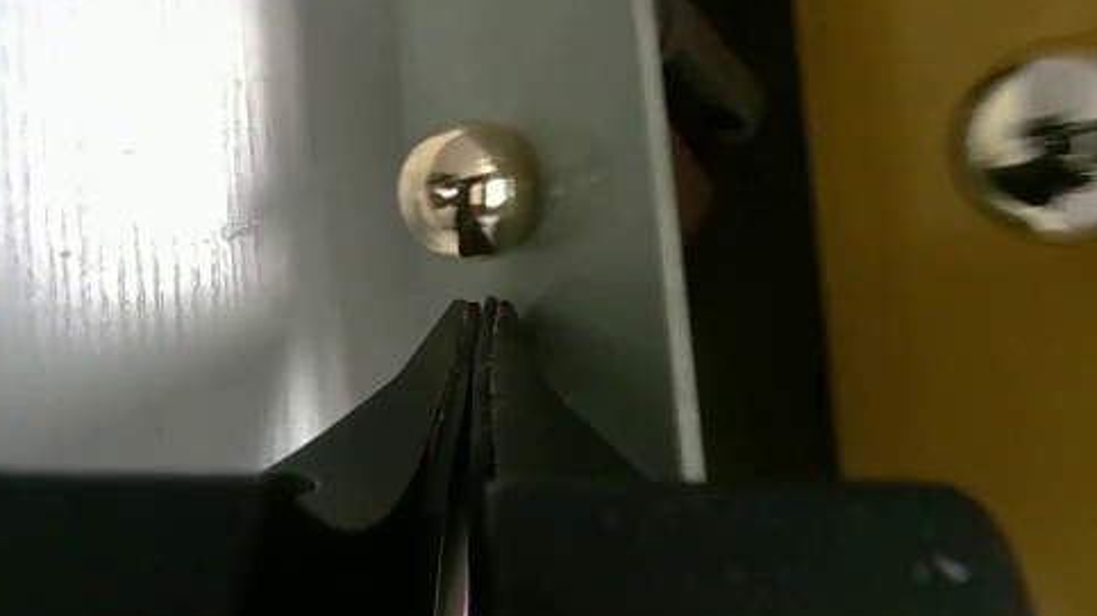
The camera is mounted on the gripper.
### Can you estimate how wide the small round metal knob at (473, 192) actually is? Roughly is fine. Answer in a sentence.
The small round metal knob at (473, 192) has a width of 0.02 m.

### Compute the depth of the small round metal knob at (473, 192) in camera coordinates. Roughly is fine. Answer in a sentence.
Relative to the camera, the small round metal knob at (473, 192) sits at a depth of 0.13 m.

